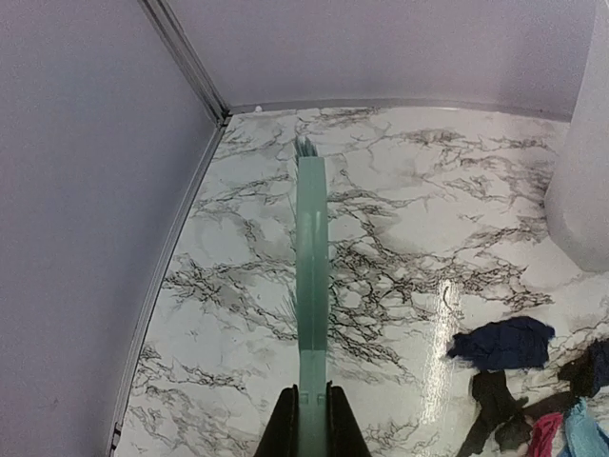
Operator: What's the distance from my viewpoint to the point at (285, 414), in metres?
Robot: 0.07
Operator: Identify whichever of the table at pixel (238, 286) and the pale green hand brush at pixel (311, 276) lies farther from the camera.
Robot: table
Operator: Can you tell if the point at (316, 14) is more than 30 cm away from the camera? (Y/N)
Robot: Y
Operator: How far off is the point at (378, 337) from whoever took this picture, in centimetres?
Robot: 35
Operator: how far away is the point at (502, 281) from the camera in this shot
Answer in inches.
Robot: 13
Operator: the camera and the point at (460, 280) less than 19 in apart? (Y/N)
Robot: Y
